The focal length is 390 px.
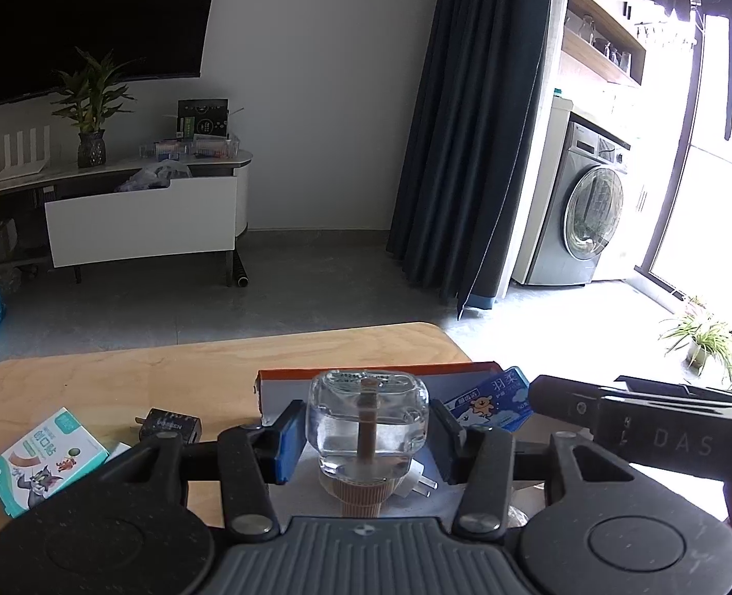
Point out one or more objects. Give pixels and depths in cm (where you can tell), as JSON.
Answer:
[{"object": "orange-rimmed cardboard box", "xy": [287, 389], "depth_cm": 30.8}, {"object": "washing machine", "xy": [586, 218], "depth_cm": 161.1}, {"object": "white plug", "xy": [418, 482], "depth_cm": 24.7}, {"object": "black plug adapter", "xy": [170, 424]}, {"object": "TV cabinet", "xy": [142, 221], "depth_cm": 95.5}, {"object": "wooden table", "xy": [112, 376], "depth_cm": 31.9}]

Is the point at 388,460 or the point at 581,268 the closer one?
the point at 388,460

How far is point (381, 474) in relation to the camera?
11.2cm

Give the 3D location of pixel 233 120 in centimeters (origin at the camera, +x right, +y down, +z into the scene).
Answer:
(-50.9, -69.2, 131.9)

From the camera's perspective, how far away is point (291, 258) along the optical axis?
1575 mm

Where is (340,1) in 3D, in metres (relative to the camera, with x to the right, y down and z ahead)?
(-0.102, -1.195, 1.206)

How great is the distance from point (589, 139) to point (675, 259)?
1.357 metres

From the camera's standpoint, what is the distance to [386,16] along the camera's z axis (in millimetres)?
1291

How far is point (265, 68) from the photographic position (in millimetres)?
1258

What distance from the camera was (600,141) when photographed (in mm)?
1472

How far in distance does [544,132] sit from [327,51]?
2.920 feet

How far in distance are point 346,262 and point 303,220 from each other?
0.282 m

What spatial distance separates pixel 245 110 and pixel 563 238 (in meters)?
1.500

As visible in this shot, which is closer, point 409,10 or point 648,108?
point 409,10

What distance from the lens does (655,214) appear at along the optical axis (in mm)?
2083

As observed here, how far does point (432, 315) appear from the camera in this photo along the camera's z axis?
134.1 cm

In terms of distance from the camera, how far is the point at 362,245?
5.896ft

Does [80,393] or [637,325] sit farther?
[637,325]
